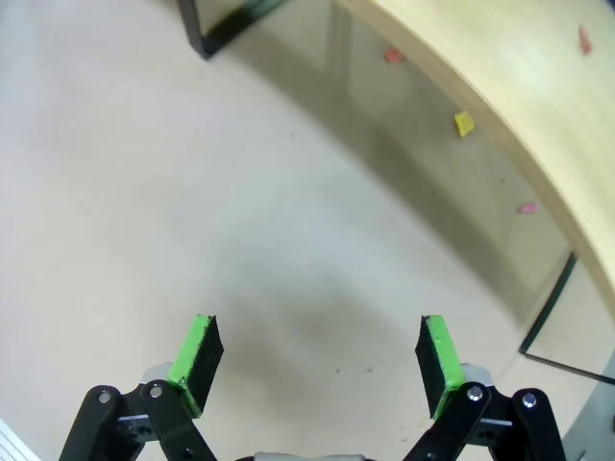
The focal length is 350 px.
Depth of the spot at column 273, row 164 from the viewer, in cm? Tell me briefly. Measured from the camera, the spot at column 273, row 164 is 25.9 centimeters away.
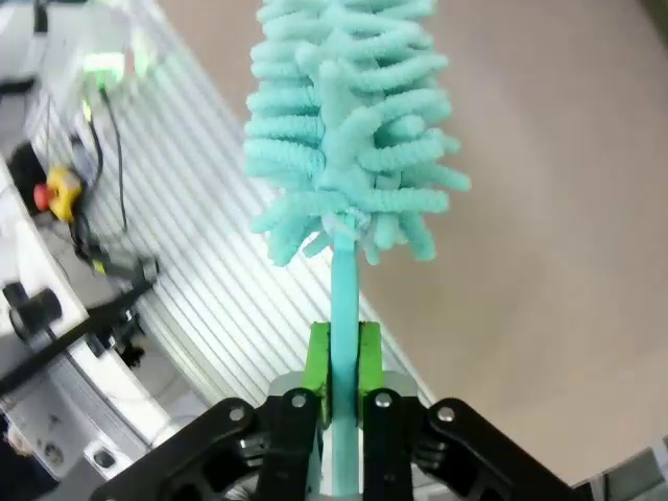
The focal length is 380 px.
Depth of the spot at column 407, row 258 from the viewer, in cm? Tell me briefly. Measured from the camera, the spot at column 407, row 258 is 36.2 centimeters away.
